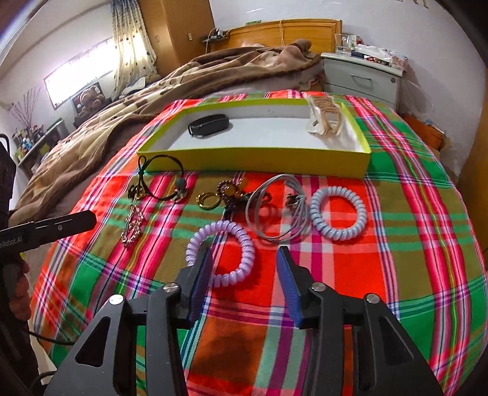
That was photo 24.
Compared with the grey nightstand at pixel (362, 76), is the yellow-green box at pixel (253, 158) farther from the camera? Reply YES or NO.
NO
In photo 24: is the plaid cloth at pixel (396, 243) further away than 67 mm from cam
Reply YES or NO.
YES
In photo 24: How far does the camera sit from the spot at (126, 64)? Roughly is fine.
about 1542 mm
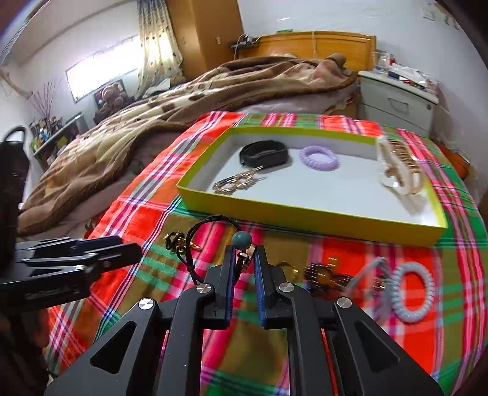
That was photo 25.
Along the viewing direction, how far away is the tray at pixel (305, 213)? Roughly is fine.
about 142 mm
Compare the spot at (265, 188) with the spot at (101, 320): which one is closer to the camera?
the spot at (101, 320)
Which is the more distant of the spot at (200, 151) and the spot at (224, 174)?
the spot at (200, 151)
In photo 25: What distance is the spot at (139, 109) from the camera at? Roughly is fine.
about 893 mm
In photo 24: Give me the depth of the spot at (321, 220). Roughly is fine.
about 138 mm
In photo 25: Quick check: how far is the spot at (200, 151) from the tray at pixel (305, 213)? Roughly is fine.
about 219 mm
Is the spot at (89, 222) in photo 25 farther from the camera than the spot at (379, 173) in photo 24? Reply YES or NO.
YES
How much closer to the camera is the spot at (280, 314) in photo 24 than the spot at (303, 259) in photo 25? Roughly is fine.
40 mm
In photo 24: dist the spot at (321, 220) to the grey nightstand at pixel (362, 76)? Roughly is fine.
about 857 mm
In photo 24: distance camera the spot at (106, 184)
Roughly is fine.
about 234 mm
